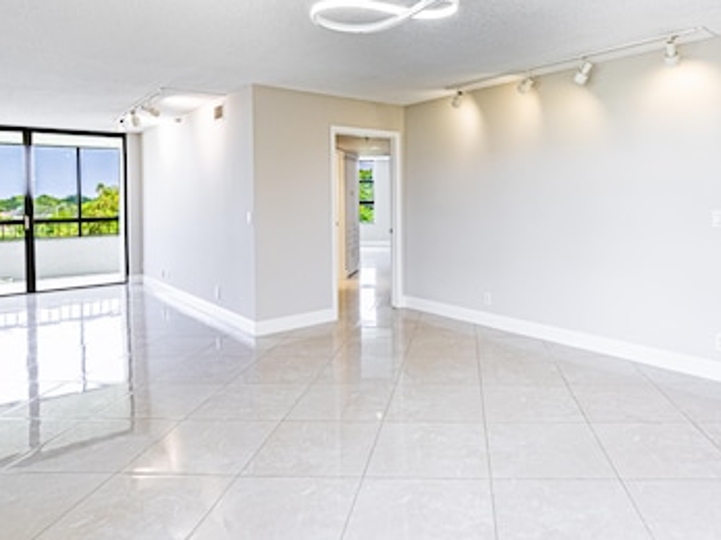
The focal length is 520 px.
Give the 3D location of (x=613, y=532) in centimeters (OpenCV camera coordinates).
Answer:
(104, 106, 213)

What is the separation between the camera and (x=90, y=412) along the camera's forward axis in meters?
3.89

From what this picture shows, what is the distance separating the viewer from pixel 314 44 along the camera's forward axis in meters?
3.94

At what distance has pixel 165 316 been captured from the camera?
6858 mm

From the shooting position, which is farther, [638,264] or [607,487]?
[638,264]

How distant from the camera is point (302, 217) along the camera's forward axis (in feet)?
19.1

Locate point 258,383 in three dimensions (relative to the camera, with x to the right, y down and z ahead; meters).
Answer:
(-0.72, 0.82, 4.25)

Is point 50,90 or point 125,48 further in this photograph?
point 50,90

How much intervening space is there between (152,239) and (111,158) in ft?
7.11

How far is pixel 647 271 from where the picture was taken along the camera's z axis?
3999mm

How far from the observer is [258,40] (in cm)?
390

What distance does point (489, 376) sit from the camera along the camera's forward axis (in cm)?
405

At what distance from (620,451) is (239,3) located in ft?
11.1

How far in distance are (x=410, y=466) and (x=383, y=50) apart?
299cm

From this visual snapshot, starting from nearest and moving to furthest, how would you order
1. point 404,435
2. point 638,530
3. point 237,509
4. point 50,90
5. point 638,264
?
point 638,530 < point 237,509 < point 404,435 < point 638,264 < point 50,90

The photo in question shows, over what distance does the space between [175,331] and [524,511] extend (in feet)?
15.1

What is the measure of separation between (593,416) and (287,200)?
12.2ft

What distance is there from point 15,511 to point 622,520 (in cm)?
264

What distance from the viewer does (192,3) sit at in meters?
3.20

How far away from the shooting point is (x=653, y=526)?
214 cm

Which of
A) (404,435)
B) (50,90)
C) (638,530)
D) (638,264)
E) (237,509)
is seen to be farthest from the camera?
(50,90)

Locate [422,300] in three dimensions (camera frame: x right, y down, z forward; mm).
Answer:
(807, 336, 6413)

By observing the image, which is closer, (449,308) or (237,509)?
(237,509)
